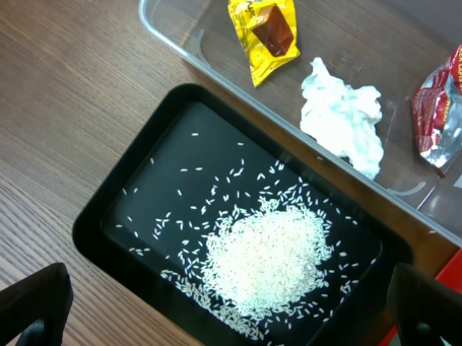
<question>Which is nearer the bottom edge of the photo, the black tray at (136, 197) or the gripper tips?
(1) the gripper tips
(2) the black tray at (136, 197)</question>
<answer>(1)</answer>
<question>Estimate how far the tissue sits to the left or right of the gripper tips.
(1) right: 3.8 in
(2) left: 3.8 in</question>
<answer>(1)</answer>
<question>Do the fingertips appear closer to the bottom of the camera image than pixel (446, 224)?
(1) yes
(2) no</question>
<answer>(1)</answer>
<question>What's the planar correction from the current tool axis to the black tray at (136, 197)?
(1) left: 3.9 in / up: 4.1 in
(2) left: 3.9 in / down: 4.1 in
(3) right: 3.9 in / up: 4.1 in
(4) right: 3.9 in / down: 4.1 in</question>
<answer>(2)</answer>
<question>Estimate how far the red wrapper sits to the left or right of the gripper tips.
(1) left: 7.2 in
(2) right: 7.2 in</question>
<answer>(2)</answer>
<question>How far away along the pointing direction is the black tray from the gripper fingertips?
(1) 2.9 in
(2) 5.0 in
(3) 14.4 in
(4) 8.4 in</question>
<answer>(4)</answer>
